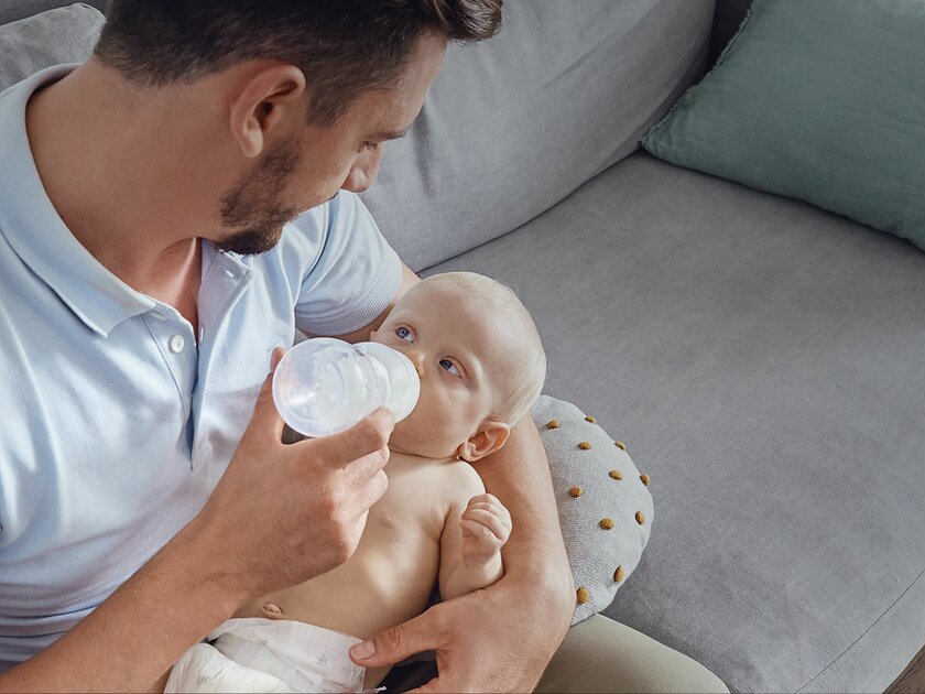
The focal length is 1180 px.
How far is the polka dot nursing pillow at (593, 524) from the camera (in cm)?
139.8
